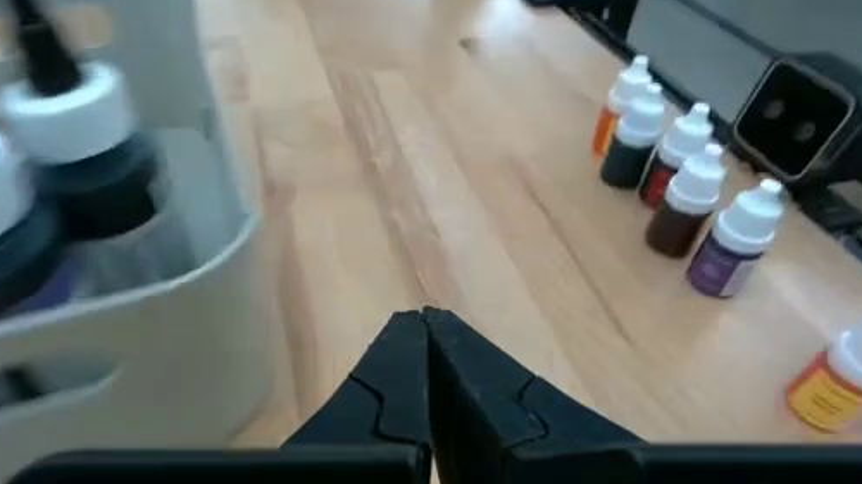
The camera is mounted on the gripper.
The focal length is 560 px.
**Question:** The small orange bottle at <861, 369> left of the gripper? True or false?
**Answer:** false

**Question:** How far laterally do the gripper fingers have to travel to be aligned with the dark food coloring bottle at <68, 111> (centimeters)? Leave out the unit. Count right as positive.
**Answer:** -8.1

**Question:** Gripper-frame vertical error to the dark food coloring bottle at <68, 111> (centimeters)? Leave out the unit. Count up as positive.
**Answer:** 3.6

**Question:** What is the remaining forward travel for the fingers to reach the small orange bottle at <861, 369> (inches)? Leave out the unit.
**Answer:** 1.6

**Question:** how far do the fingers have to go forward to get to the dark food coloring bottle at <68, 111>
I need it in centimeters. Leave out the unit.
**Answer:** 3.7

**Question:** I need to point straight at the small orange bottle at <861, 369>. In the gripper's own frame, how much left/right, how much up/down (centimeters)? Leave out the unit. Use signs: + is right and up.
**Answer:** 13.3, -3.8

